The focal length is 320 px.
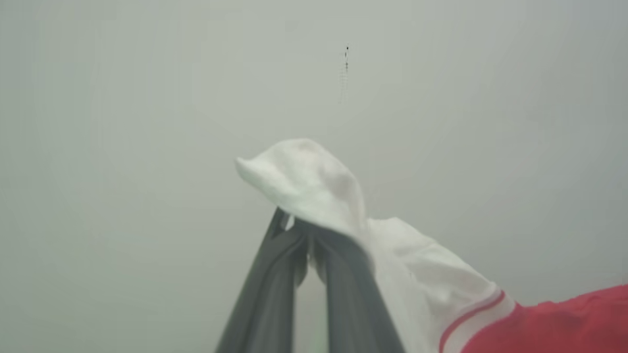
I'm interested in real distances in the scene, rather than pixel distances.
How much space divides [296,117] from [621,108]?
0.644 metres

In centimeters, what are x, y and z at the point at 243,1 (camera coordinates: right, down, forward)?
(-11.1, -27.8, 50.2)

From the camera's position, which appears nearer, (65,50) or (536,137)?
(65,50)

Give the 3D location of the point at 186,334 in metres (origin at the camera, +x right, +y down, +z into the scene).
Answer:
(-0.202, 0.252, 0.526)

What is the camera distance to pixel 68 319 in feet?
1.659

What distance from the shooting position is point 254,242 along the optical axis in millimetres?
523

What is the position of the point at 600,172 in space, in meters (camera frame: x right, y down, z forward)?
(0.562, -0.007, 0.598)

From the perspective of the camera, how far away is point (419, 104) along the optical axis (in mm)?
546

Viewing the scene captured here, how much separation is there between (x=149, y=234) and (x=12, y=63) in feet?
1.071

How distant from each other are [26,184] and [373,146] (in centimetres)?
53.7

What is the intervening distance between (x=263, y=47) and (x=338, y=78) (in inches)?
5.12

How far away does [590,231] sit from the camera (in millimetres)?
604

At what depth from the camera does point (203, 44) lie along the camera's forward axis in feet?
1.640

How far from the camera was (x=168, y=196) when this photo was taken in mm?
506

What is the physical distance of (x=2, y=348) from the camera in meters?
0.500

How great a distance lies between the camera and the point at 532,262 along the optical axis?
0.591m

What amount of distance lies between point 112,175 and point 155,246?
0.126 m

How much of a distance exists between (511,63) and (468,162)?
0.652ft

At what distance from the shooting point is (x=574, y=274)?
606 mm

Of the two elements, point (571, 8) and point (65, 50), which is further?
point (571, 8)
